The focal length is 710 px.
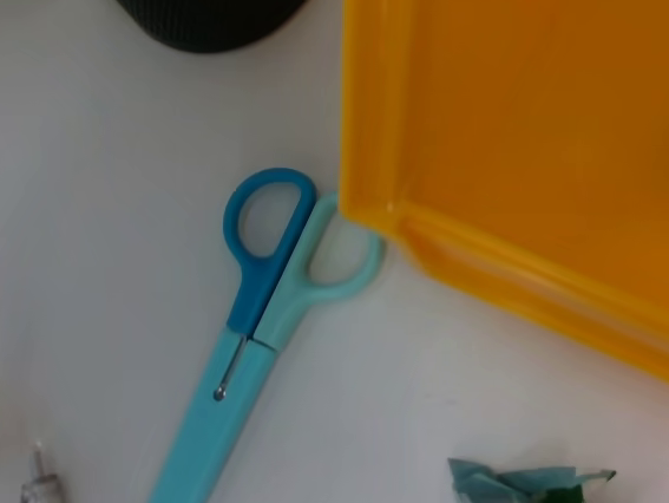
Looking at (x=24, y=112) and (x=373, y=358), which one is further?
(x=24, y=112)

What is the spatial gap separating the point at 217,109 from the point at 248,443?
0.370 ft

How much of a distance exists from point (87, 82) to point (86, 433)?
0.410 ft

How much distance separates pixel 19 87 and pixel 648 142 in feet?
0.722

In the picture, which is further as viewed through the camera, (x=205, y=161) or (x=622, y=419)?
(x=205, y=161)

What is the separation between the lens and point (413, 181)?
6.49 inches

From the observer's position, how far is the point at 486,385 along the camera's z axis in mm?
202

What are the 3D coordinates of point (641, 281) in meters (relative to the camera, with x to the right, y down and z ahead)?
(0.084, 0.008, 0.195)

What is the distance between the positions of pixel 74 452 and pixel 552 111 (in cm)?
18.1

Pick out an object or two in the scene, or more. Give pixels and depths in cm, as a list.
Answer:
- scissors [255,332]: 21.7 cm

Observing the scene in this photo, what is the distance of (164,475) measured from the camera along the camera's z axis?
0.705ft

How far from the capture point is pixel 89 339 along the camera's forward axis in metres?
0.238

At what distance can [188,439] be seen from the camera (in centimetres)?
21.5

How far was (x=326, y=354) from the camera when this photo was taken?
217mm

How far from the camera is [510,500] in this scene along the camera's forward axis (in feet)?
0.605

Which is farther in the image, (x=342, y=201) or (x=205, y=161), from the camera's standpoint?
(x=205, y=161)

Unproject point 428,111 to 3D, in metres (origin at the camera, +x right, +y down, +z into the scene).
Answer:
(0.021, -0.031, 0.160)

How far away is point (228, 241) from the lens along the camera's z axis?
0.750 ft
